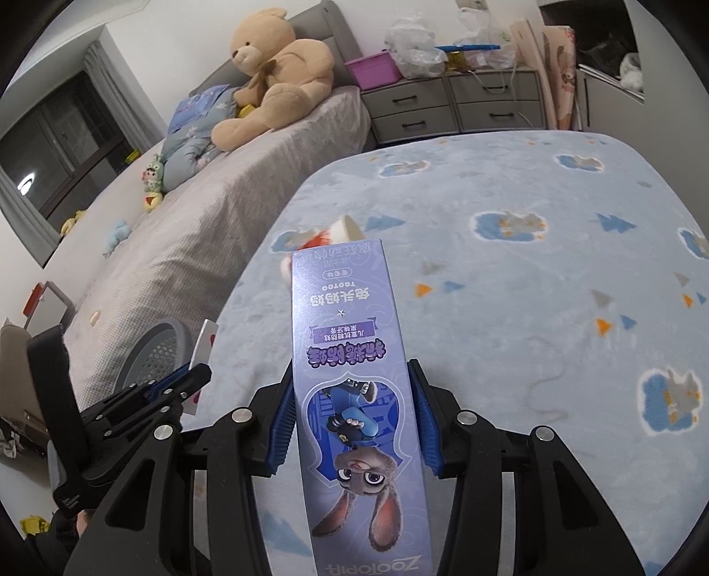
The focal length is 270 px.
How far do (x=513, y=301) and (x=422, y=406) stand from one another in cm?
16.3

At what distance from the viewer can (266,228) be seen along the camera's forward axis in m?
0.738

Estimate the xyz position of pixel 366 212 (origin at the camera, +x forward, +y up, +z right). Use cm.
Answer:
(36.7, 11.7, 1.5)

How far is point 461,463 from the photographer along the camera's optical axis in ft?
0.201

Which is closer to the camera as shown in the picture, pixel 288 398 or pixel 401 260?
pixel 288 398

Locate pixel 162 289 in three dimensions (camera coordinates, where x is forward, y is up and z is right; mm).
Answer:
(490, 15, -422)

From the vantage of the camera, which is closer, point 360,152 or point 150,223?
point 150,223

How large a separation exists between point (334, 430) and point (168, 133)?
2.130m

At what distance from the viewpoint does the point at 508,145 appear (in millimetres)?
352

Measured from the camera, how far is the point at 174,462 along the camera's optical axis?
0.053 metres

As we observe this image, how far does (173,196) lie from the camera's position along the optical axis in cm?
112.1

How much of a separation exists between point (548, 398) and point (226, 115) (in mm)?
1786

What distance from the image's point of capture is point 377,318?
10.8cm

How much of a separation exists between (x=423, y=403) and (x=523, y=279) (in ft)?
0.604

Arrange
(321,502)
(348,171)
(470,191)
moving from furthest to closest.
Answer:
(348,171)
(470,191)
(321,502)

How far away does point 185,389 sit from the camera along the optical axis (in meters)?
0.174

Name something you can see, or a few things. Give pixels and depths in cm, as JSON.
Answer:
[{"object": "long purple toothpaste box", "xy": [349, 354], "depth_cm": 10.2}]

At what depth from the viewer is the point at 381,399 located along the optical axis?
93mm
